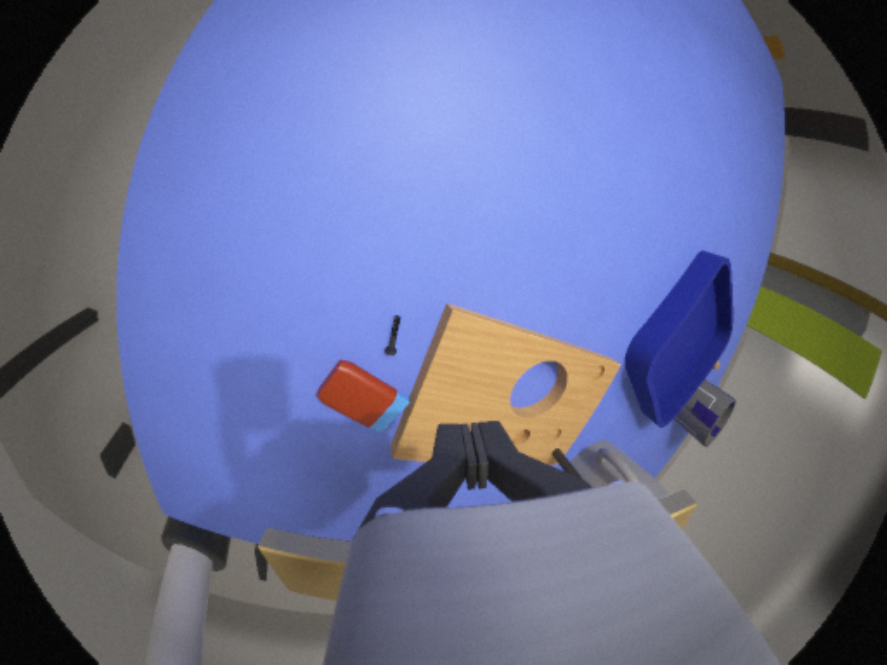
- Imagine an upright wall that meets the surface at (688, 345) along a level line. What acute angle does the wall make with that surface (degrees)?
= 90
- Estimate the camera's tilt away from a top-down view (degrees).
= 28
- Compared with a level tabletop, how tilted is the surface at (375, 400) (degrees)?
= 2
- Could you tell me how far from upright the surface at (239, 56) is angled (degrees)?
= 90
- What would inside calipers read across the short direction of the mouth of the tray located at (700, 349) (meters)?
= 0.14
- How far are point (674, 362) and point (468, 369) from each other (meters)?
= 0.26
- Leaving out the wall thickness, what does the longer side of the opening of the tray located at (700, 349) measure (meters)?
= 0.16
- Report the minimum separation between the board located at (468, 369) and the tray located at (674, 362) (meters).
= 0.02
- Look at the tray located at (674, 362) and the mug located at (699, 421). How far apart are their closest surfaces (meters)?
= 0.05
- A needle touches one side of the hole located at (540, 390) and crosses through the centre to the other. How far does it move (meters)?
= 0.05
